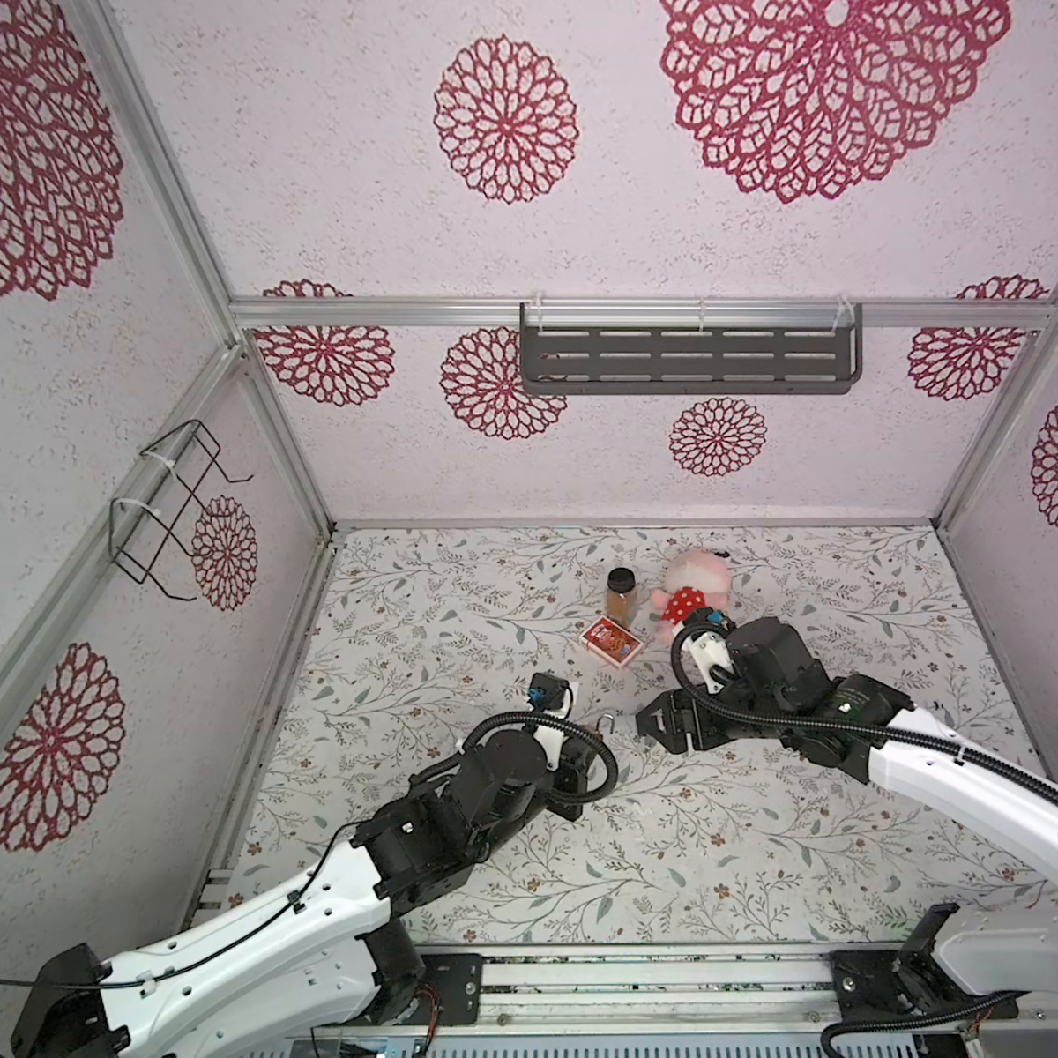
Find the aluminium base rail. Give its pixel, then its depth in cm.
(704, 996), 75.7 cm
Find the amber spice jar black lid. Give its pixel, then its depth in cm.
(621, 591), 102.3 cm
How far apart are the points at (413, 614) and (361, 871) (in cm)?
63.4
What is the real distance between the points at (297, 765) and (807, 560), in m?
0.89
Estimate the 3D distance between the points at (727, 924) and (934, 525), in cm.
84.8
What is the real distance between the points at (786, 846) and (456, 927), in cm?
43.0
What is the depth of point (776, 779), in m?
0.92
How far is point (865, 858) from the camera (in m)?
0.85
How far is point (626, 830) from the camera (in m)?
0.88
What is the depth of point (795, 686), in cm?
59.7
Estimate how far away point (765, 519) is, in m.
1.28
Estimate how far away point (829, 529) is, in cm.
123.9
